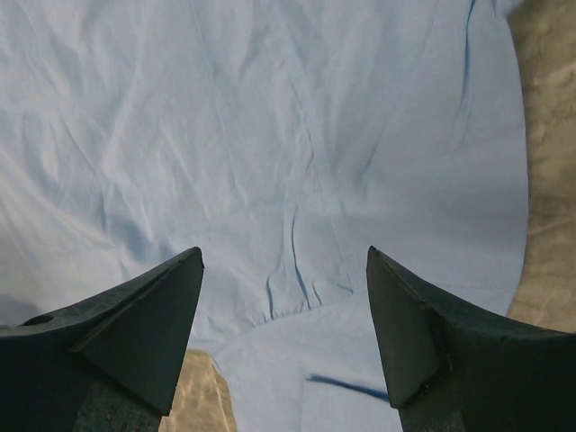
**What's the along-axis gap between the gripper tips and the cloth at column 283, row 137?
Options: 2.5 centimetres | 17.4 centimetres | 4.8 centimetres | 9.2 centimetres**
9.2 centimetres

